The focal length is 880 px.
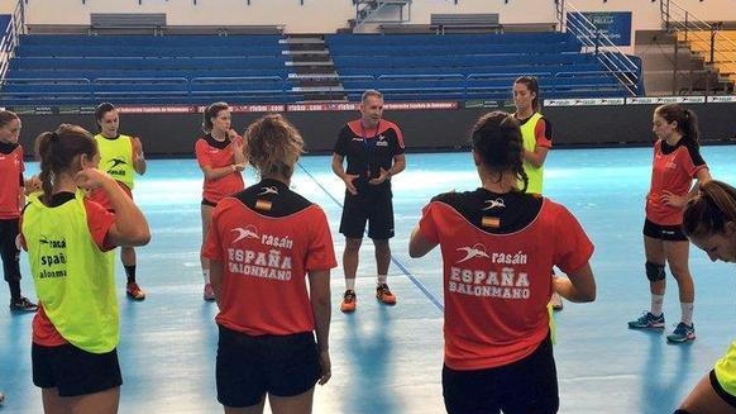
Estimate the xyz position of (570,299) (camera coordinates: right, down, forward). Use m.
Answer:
(0.82, 0.37, 3.58)

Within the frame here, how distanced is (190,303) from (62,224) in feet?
15.2

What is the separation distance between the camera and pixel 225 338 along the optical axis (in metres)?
3.68

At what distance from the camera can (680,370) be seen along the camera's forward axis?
6331 millimetres

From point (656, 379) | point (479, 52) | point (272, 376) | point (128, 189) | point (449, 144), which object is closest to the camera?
point (272, 376)

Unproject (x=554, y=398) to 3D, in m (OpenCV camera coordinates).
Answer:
(0.71, 0.73, 3.38)

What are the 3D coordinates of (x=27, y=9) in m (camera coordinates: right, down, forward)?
(-9.26, -5.36, 23.55)

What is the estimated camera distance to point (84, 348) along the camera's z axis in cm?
365

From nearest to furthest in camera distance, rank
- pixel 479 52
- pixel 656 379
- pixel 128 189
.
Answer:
pixel 656 379 < pixel 128 189 < pixel 479 52

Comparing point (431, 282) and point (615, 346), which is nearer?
point (615, 346)

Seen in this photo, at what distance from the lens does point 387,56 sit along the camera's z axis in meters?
23.8

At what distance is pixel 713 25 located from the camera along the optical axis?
26674 millimetres

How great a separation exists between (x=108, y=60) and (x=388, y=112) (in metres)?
7.55

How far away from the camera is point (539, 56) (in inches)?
943

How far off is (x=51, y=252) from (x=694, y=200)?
8.49 feet

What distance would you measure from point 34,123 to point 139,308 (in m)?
12.2

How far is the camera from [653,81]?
2689cm

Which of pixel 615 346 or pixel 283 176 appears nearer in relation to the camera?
pixel 283 176

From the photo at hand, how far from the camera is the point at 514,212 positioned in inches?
130

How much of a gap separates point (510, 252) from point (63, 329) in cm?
187

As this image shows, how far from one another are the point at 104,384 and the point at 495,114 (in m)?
1.97

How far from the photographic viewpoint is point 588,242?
3367 millimetres
